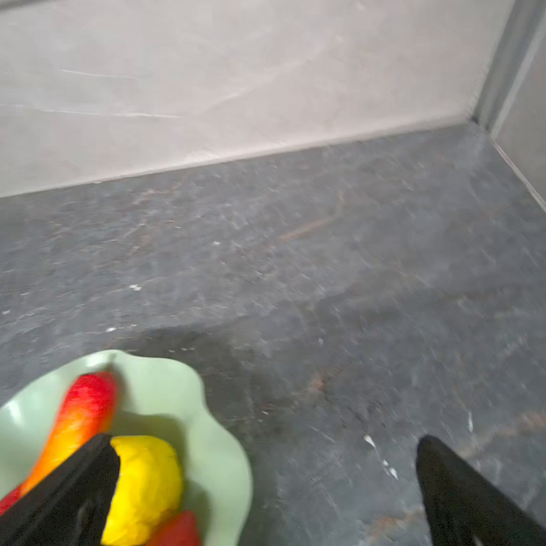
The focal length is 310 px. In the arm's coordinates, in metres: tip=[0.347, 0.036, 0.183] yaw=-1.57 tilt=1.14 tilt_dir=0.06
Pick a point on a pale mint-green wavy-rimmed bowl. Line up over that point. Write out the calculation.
Pale mint-green wavy-rimmed bowl: pixel (162, 408)
Where the gripper would land: (300, 496)
Error right in the image ≈ -0.107 m
Error up in the image ≈ 0.055 m
Image right, in the arm's axes = (cos(yaw), sin(yaw)) = (cos(-1.57), sin(-1.57)) = (0.001, -1.000)
Image up, in the arm's axes = (-sin(yaw), cos(yaw)) = (1.000, 0.001)
Move = error right * image right + error up * image up = -0.107 * (0.001, -1.000) + 0.055 * (1.000, 0.001) = (0.055, 0.107) m
Target = tip + move = (0.347, 0.036) + (0.055, 0.107) = (0.402, 0.143) m
Length of the move = sqrt(0.055^2 + 0.107^2) = 0.120 m
Lined up before the move (within 0.02 m)? 0.120 >= 0.02, so no
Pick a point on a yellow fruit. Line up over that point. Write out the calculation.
Yellow fruit: pixel (146, 499)
Where the gripper would land: (300, 496)
Error right in the image ≈ -0.094 m
Error up in the image ≈ -0.004 m
Image right, in the arm's axes = (cos(yaw), sin(yaw)) = (cos(-1.57), sin(-1.57)) = (0.001, -1.000)
Image up, in the arm's axes = (-sin(yaw), cos(yaw)) = (1.000, 0.001)
Move = error right * image right + error up * image up = -0.094 * (0.001, -1.000) + (-0.004) * (1.000, 0.001) = (-0.004, 0.094) m
Target = tip + move = (0.347, 0.036) + (-0.004, 0.094) = (0.343, 0.130) m
Length of the move = sqrt((-0.004)^2 + 0.094^2) = 0.094 m
Lined up before the move (within 0.02 m)? 0.094 >= 0.02, so no
